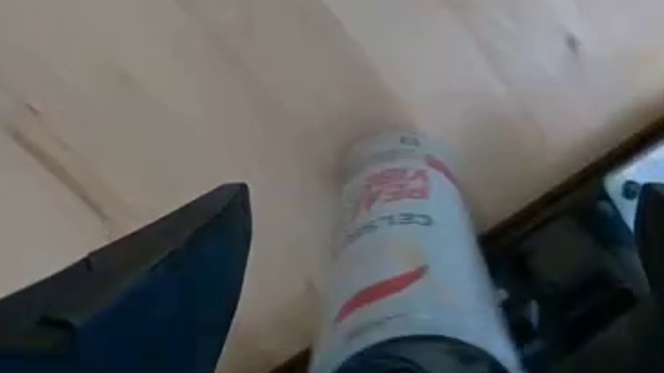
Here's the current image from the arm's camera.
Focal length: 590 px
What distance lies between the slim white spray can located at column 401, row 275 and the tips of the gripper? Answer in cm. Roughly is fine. Approximately 7 centimetres.
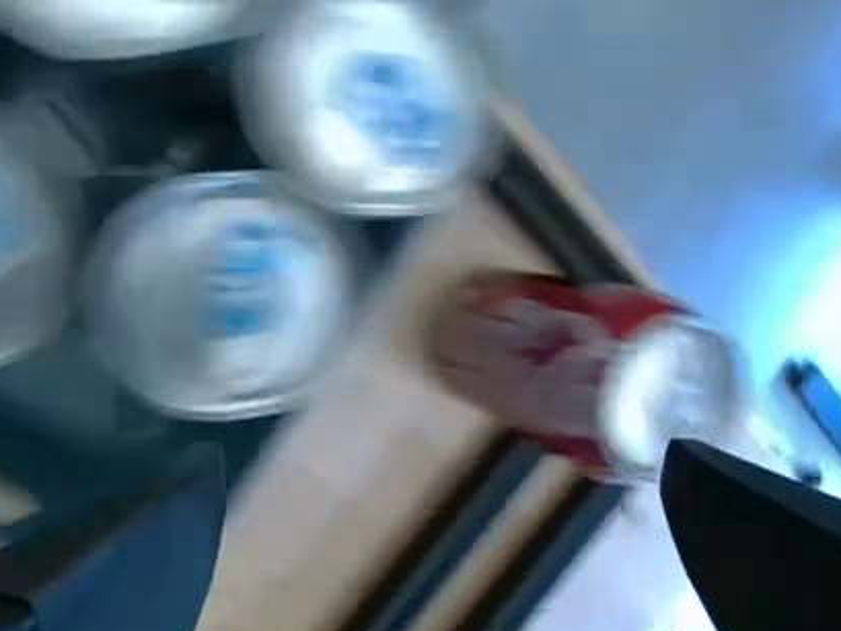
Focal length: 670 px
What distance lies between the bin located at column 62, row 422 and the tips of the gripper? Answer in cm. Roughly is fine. Approximately 21 centimetres.
